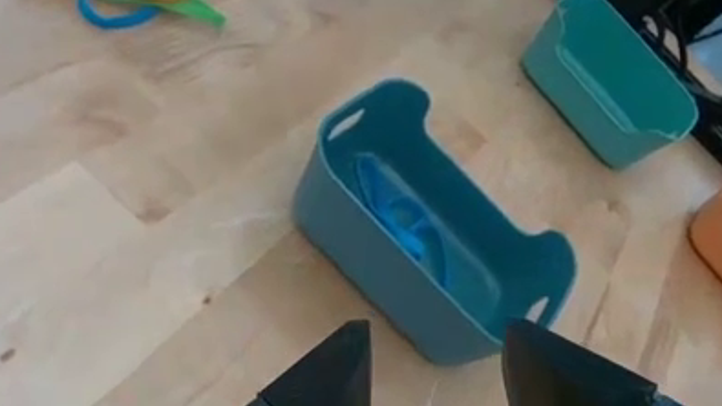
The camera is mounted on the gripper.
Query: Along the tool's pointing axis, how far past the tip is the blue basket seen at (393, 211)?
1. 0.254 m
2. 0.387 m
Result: 1
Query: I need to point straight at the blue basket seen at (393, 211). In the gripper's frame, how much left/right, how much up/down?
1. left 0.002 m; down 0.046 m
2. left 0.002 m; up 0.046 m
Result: 1
